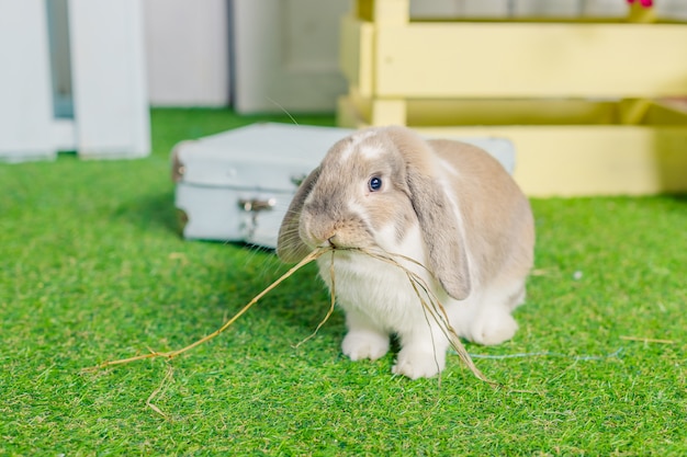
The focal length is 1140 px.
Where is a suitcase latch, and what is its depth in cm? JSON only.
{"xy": [255, 212], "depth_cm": 107.9}
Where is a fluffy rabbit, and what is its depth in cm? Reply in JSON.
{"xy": [419, 228], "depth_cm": 80.5}
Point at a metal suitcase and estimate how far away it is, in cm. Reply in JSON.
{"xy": [257, 179], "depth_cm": 107.4}
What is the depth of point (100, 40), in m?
1.417
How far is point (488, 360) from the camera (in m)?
0.859
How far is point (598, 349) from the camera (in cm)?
87.9
